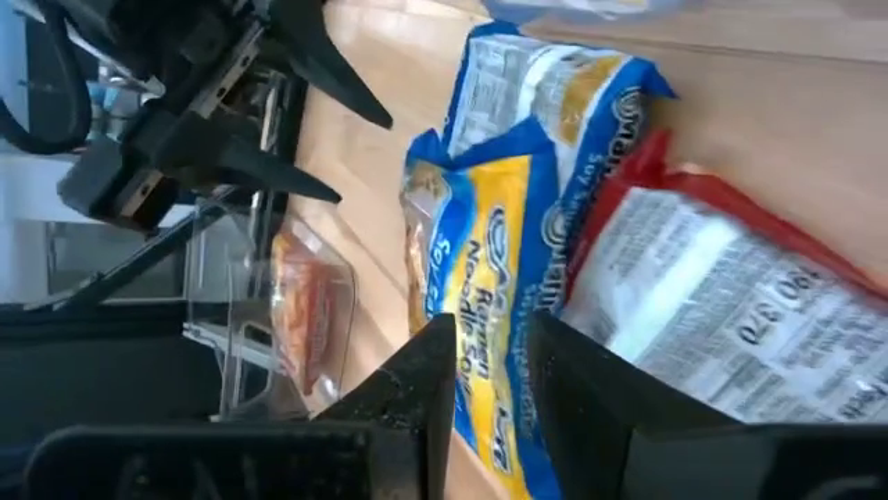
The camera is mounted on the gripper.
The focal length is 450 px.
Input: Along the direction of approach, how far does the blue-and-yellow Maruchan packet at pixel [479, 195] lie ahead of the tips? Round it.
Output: About 8 cm along the axis.
